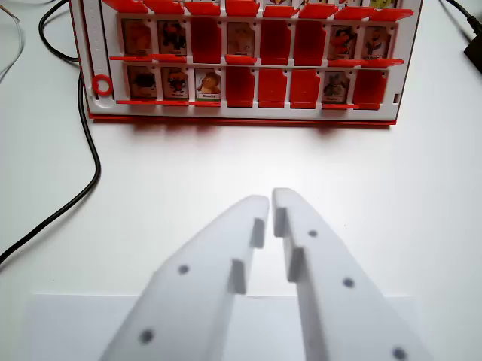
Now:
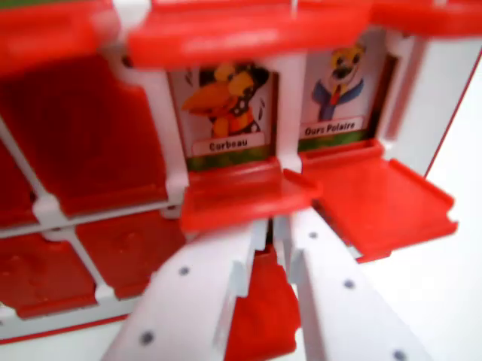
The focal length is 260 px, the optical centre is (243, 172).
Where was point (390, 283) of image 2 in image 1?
[394, 140]
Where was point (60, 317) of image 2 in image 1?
[268, 112]
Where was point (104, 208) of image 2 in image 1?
[303, 65]
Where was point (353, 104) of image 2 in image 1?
[378, 50]
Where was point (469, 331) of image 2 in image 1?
[435, 166]
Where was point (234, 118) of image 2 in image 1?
[341, 47]
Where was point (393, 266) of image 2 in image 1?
[396, 134]
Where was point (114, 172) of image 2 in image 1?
[310, 54]
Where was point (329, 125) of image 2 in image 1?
[370, 56]
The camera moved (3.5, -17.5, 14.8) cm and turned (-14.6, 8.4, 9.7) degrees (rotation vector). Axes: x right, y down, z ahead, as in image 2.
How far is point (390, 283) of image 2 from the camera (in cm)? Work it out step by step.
In image 1: (394, 140)
Lens distortion: small
Without the rotation = (394, 140) rotated by (14.6, -8.4, -9.7) degrees = (343, 51)
Shift in y = 51 − 283 = -232 px
Pixels from centre = 51 − 172 = -121 px
Depth = (focal length × move down − pixels from centre × move ahead) / shift = (260 × (-17.5) − (-121) × 14.8) / (-232) = (-4550 − (-1790.8)) / (-232) = -2759.2 / (-232) = 11.9 cm
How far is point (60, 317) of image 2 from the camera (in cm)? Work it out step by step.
In image 1: (268, 112)
Lens distortion: small
Without the rotation = (268, 112) rotated by (14.6, -8.4, -9.7) degrees = (213, 36)
Shift in y = 36 − 317 = -281 px
Pixels from centre = 36 − 172 = -136 px
Depth = (focal length × move down − pixels from centre × move ahead) / shift = (260 × (-17.5) − (-136) × 14.8) / (-281) = (-4550 − (-2012.8)) / (-281) = -2537.2 / (-281) = 9.0 cm
